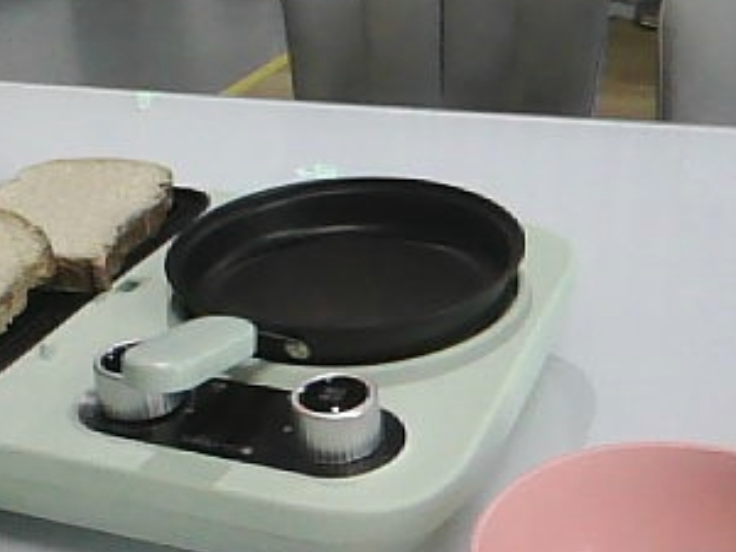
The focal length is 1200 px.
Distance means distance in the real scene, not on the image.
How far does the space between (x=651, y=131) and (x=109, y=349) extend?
54.2 cm

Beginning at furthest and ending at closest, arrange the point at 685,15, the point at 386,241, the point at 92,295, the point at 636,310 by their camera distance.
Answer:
1. the point at 685,15
2. the point at 636,310
3. the point at 386,241
4. the point at 92,295

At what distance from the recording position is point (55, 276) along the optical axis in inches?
22.29

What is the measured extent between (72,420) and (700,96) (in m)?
0.950

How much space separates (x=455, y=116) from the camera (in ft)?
3.127

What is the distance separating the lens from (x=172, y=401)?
0.459 m

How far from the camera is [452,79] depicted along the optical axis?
1.864m

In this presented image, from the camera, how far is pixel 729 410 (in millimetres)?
556

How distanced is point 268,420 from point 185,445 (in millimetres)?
33

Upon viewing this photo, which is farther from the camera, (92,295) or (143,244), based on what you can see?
(143,244)

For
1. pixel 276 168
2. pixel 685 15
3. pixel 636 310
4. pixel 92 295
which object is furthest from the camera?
pixel 685 15

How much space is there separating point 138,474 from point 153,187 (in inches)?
9.49

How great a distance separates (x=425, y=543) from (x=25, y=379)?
0.185 metres

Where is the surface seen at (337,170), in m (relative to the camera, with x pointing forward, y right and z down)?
(0.861, -0.022, -0.075)

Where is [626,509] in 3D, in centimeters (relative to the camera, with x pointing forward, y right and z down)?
(42.4, 9.0, 8.2)

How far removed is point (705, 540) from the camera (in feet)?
1.380

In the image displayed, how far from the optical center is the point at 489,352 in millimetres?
494

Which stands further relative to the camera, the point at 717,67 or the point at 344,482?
the point at 717,67

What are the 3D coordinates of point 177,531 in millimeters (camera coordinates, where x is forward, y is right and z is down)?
(437, -70, 93)

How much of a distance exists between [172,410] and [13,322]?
122 mm

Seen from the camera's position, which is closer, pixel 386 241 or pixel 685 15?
pixel 386 241

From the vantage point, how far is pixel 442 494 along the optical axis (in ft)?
1.357

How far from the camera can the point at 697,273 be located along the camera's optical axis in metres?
0.683
